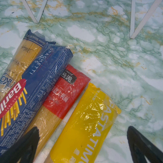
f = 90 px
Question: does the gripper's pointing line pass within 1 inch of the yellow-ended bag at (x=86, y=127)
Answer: No

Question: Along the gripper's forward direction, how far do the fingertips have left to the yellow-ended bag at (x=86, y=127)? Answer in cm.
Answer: Roughly 5.3 centimeters

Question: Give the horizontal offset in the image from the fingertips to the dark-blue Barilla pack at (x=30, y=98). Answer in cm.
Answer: Left: 8.7 centimeters

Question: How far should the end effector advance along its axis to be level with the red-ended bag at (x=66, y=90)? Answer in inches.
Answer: Roughly 3.9 inches

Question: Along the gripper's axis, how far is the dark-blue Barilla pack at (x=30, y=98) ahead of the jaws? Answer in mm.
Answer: Roughly 61 millimeters

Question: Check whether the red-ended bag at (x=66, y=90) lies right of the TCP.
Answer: No

